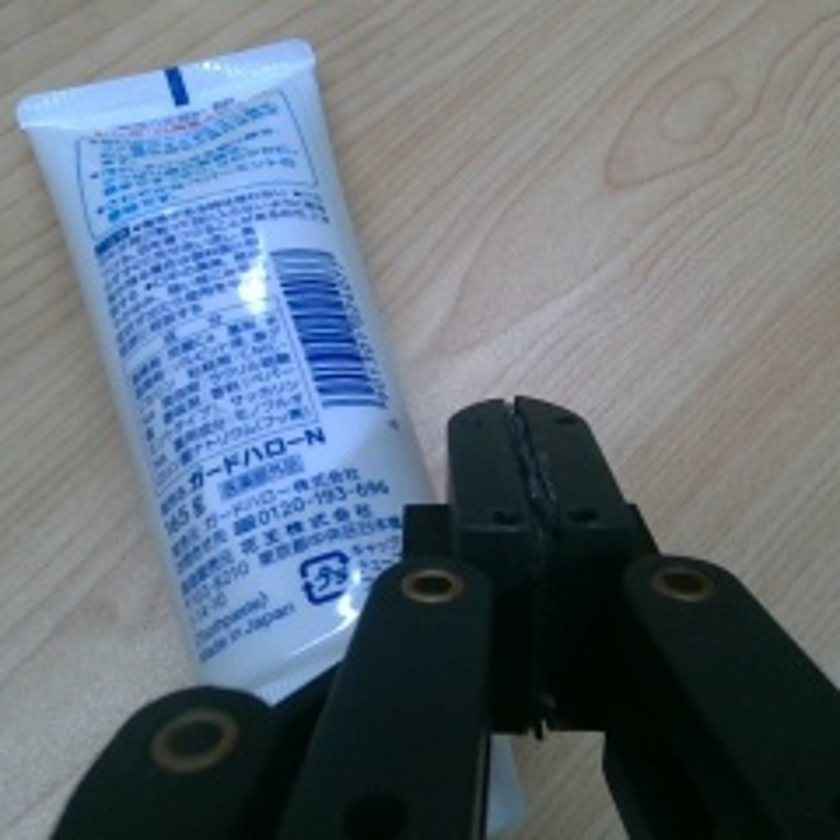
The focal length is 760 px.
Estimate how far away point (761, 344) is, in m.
0.155
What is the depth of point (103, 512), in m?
0.134
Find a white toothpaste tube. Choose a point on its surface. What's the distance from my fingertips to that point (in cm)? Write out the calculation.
Where the fingertips would meet: at (498, 433), depth ≈ 11.2 cm
White toothpaste tube: at (187, 148), depth ≈ 14.4 cm
Forward = object depth − fingertip depth = 14.4 − 11.2 = 3.2 cm
Right of the fingertips ≈ -5.6 cm
Down from the fingertips ≈ -5.3 cm
Distance = √(forward² + right² + down²) = √(3.2² + (-5.6)² + (-5.3)²) = 8.3 cm
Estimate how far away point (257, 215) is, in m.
0.127
